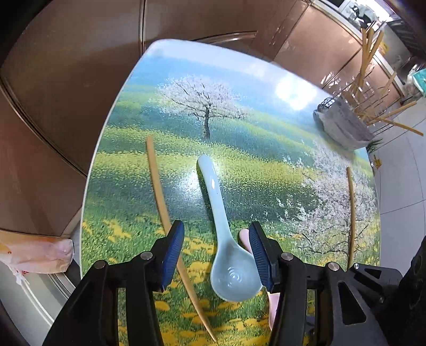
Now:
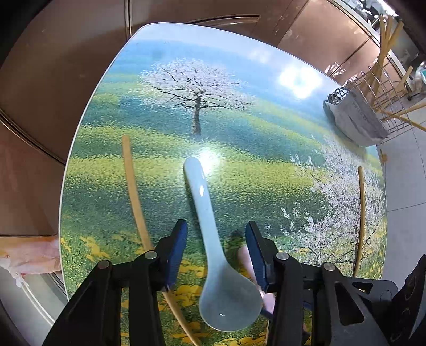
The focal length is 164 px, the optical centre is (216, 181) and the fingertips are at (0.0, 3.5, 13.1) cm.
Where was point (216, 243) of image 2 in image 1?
[225, 225]
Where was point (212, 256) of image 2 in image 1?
[221, 233]
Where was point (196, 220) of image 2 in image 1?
[207, 205]
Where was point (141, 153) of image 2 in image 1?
[162, 151]
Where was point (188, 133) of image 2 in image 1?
[200, 137]
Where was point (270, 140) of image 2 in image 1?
[265, 144]
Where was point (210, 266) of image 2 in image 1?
[220, 244]
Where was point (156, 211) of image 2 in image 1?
[175, 197]
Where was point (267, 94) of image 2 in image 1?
[263, 106]
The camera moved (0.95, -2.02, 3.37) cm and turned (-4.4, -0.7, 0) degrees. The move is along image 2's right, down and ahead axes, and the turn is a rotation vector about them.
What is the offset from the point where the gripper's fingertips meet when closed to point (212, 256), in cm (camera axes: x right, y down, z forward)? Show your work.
Same point in image 1: (221, 233)
Lens distortion: small
Without the rotation = (221, 233) rotated by (4.4, 0.7, 0) degrees = (223, 219)
Parallax in y = 219 - 256 = -37 px
Pixels from centre = 219 - 181 = 38 px
Depth = (focal length * move down - pixels from centre * move ahead) / parallax = (164 * (-2.02) - 38 * 3.37) / (-37) = (-331.28 - 128.06) / (-37) = -459.34 / (-37) = 12.4 cm
Right of the camera: about -0.3 cm
Down from the camera: about 6.1 cm
From the fingertips = (right, down, depth) - fingertips = (-0.3, 6.1, 12.4) - (0.0, 3.5, 13.1) = (-0.3, 2.6, -0.7) cm
Would the fingertips close on that exact spot? no
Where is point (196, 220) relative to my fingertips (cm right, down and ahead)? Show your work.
Same point in image 1: (207, 205)
Lens distortion: small
Without the rotation = (207, 205) rotated by (4.4, 0.7, 0) degrees = (209, 192)
Parallax in y = 192 - 220 = -28 px
Pixels from centre = 192 - 181 = 11 px
Depth = (focal length * move down - pixels from centre * move ahead) / parallax = (164 * (-2.02) - 11 * 3.37) / (-28) = (-331.28 - 37.07) / (-28) = -368.35 / (-28) = 13.2 cm
Right of the camera = (x - centre x) * depth / focal length = (196 - 216) * 13.2 / 164 = -1.6 cm
Down from the camera = (y - centre y) * depth / focal length = (220 - 181) * 13.2 / 164 = 3.1 cm
From the fingertips = (right, down, depth) - fingertips = (-1.6, 3.1, 13.2) - (0.0, 3.5, 13.1) = (-1.6, -0.4, 0.1) cm
Would the fingertips close on that exact spot? yes
